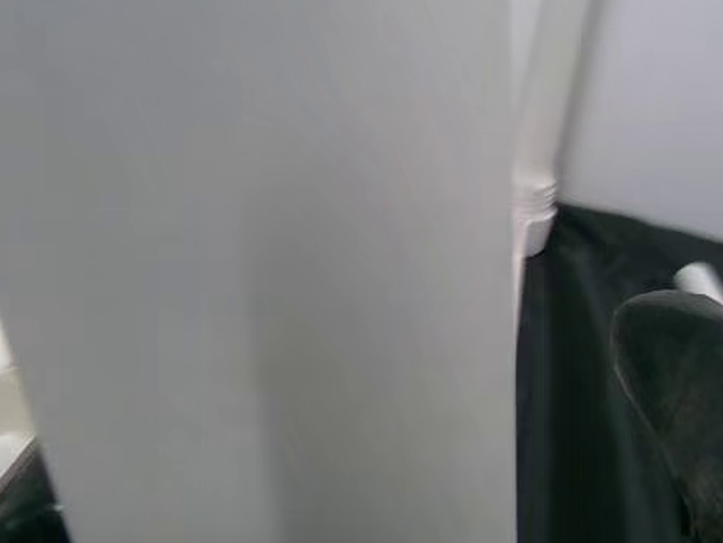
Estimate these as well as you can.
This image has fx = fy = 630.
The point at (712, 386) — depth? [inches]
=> 2.8 in.
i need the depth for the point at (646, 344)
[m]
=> 0.083 m.
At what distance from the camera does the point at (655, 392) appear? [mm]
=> 81 mm.
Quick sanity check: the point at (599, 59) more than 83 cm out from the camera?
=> No.
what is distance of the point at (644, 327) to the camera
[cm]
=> 8.6 cm.
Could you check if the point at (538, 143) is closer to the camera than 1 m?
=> Yes.
